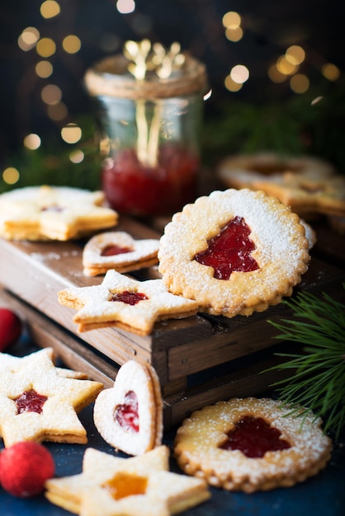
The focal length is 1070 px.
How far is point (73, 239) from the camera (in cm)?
61.6
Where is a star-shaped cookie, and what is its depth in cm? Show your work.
Pixel: (126, 487)
Endpoints: (45, 485), (205, 485)
Size in pixels = 205 - 45 = 160 px
Physical size ~ 7.2 cm
Depth = focal length * physical size / size in pixels = 1070 * 7.2 / 160 = 48.1 cm
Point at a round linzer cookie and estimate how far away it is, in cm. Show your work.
Pixel: (252, 445)
Endpoints: (176, 443), (331, 447)
Size in pixels = sqrt((331 - 176)**2 + (447 - 443)**2) = 155 px
Physical size ~ 7.4 cm
Depth = focal length * physical size / size in pixels = 1070 * 7.4 / 155 = 51.1 cm
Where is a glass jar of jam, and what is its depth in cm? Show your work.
Pixel: (149, 128)
Endpoints: (146, 40), (151, 215)
Size in pixels = sqrt((151 - 146)**2 + (215 - 40)**2) = 175 px
Physical size ~ 10.5 cm
Depth = focal length * physical size / size in pixels = 1070 * 10.5 / 175 = 64.2 cm
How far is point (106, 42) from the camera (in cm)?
75.9
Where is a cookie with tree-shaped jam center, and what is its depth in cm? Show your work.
Pixel: (234, 251)
Endpoints: (158, 258), (307, 245)
Size in pixels = sqrt((307 - 158)**2 + (258 - 245)**2) = 150 px
Physical size ~ 7.5 cm
Depth = focal length * physical size / size in pixels = 1070 * 7.5 / 150 = 53.5 cm
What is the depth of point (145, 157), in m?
0.639
